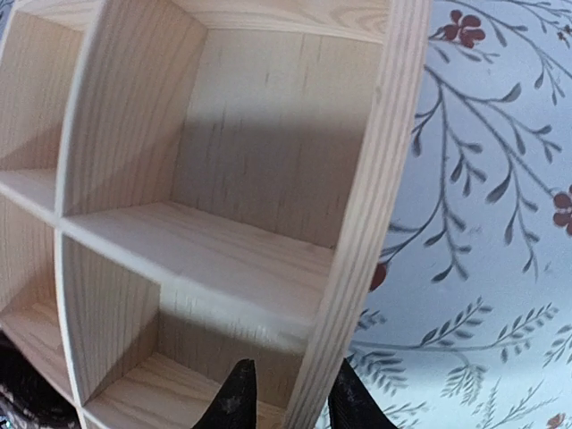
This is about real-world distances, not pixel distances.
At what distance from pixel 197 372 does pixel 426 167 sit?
0.131m

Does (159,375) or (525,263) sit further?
(159,375)

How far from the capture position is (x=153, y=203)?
0.110 m

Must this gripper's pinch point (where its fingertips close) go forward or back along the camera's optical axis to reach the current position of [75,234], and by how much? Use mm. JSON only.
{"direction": "back", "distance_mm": 21}

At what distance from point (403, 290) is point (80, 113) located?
0.117 meters

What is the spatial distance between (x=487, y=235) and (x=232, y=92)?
10.5 cm

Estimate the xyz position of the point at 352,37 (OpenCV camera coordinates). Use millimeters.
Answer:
(23, -61, 93)

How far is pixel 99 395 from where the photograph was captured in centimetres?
9.7

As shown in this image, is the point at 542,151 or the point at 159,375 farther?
the point at 159,375

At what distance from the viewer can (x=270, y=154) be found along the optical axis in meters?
0.106

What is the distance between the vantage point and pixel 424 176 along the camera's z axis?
0.092 meters

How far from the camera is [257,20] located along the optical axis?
0.095 m

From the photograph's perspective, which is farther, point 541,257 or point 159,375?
point 159,375

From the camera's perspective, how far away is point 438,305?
3.76 inches

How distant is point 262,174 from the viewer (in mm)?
108

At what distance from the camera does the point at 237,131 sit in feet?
0.356

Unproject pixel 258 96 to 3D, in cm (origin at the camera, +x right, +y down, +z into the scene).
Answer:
(-1.0, -4.2, 10.5)

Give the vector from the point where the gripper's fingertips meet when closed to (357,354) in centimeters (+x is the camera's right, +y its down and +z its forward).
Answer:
(2.5, 0.2, 1.2)

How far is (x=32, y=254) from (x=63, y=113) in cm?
7.6

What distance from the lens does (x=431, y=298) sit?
96 mm

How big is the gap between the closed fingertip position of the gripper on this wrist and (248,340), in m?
0.029

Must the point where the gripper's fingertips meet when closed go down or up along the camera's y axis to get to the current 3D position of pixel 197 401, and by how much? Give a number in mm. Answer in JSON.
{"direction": "down", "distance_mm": 30}

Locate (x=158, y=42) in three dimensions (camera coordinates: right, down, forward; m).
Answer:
(-0.044, -0.058, 0.086)

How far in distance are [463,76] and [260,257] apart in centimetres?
8.9

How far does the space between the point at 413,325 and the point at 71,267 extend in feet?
0.386
